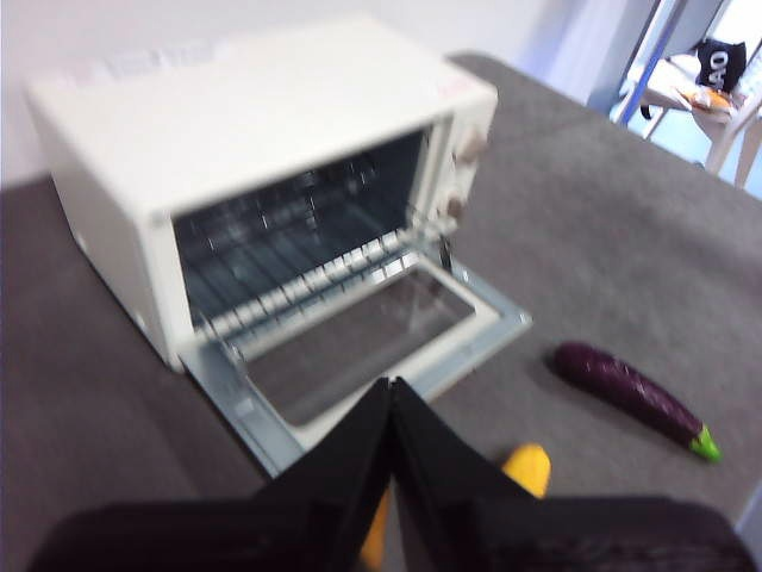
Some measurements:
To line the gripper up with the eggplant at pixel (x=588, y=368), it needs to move 7.5 inches right.
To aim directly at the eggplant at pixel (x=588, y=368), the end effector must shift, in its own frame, down.
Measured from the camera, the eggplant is 20.7 inches away.
